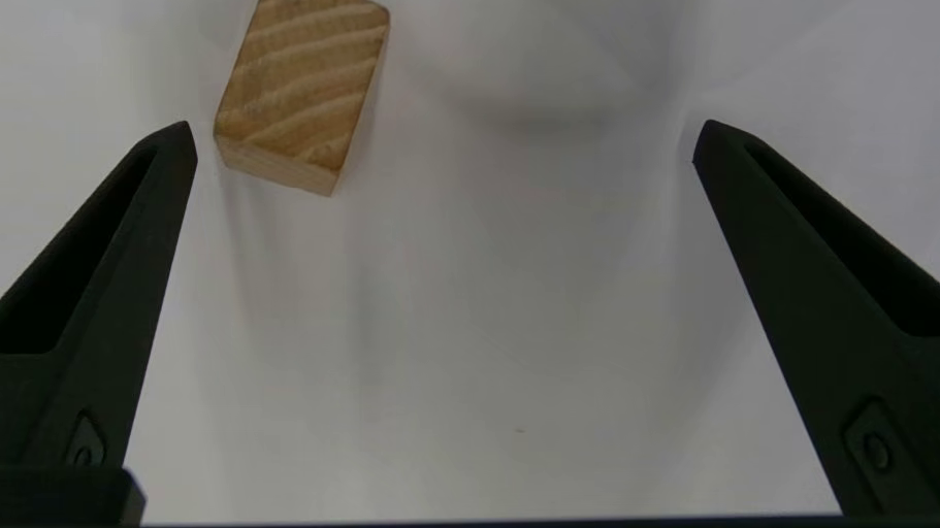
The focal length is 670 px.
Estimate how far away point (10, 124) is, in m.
0.160
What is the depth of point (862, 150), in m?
0.141
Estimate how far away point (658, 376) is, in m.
0.183
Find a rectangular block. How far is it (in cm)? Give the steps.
Location: (301, 80)
Opposite edges: (236, 60), (363, 107)
Apparent span = √((363 − 236)² + (107 − 60)²) = 135 px
Actual span ≈ 2.6 cm
Depth = focal length × actual span / apparent span = 670 × 2.6 / 135 = 12.9 cm
